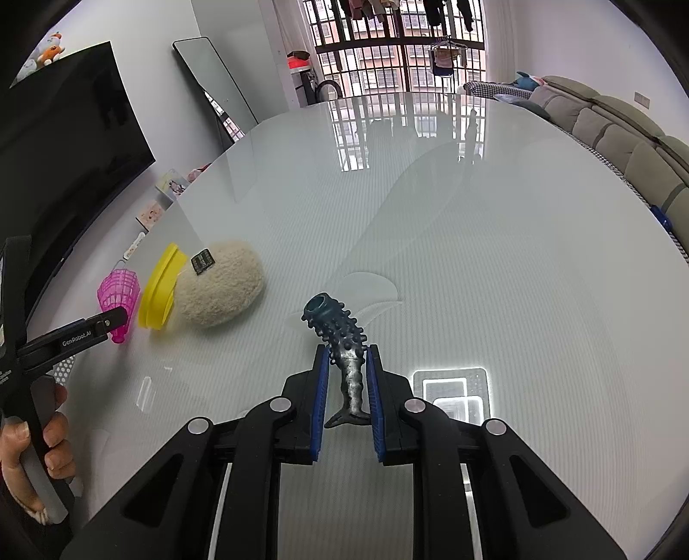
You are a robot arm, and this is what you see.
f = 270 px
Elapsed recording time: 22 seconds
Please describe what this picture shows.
The picture shows a black gripper with blue-edged jaws around a dark, studded object on a glossy pale table in a living room, while a hand at the left holds another gripper near a pink mesh-like item.
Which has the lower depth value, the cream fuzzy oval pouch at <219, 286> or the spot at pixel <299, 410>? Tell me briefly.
The spot at pixel <299, 410> is closer to the camera.
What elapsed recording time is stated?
The stated elapsed recording time is 22 seconds.
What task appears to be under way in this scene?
Hand-held grippers appear to be picking up small objects from a table.
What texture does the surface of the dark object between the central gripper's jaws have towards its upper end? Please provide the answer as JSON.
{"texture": "studded with small raised bumps"}
